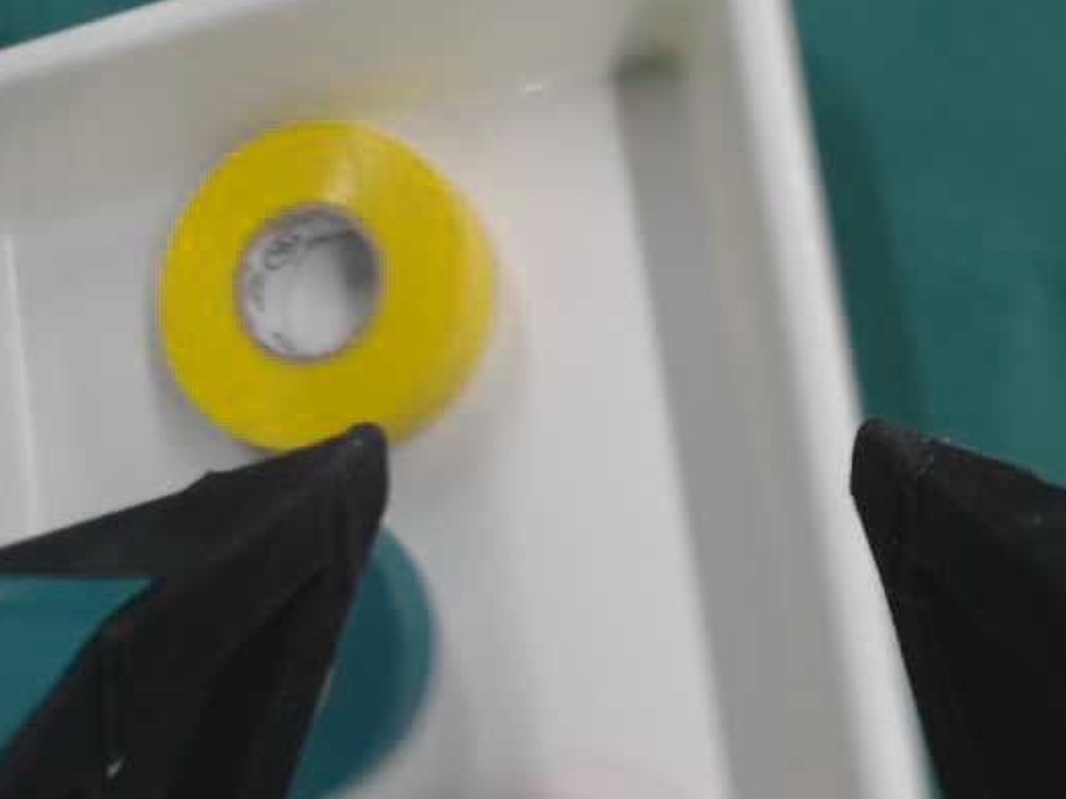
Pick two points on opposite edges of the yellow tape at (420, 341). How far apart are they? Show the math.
Real size ~ 7.6 cm
Opposite edges: (162, 285), (492, 285)
Size in pixels = 492 - 162 = 330 px
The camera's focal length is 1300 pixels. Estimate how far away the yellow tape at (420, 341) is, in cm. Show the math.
Depth = focal length * real size / size in pixels = 1300 * 7.6 / 330 = 29.9 cm
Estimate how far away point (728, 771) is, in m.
0.271
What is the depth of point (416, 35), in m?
0.279
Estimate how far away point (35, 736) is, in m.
0.091
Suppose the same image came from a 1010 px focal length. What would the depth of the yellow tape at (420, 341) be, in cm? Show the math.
Depth = focal length * real size / size in pixels = 1010 * 7.6 / 330 = 23.3 cm
